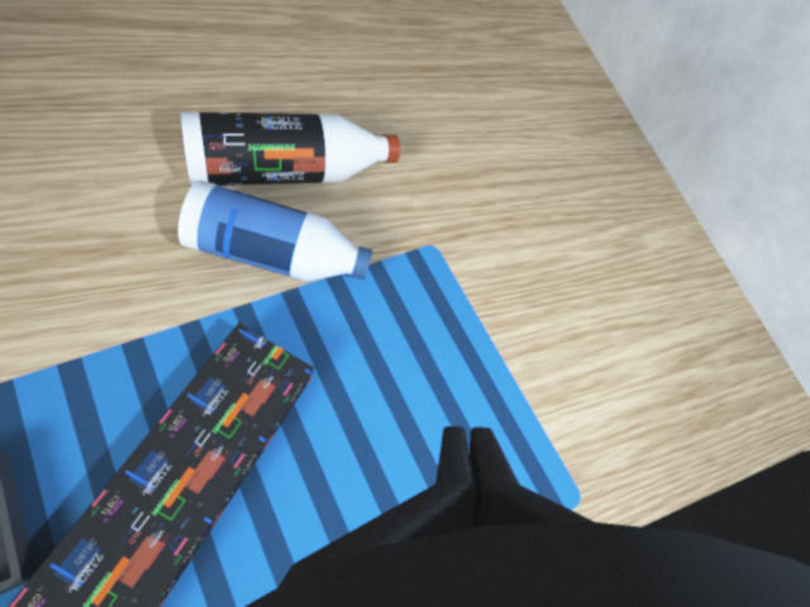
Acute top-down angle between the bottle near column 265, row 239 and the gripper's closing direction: 8 deg
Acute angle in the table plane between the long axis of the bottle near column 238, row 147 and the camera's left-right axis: 15 deg
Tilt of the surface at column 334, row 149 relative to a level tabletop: 44 deg
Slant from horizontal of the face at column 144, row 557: 0 deg
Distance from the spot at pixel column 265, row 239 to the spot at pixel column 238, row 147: 9.8cm
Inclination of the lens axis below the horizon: 60 deg
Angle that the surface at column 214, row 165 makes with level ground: 66 deg
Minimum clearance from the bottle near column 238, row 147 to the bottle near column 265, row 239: 0.9cm
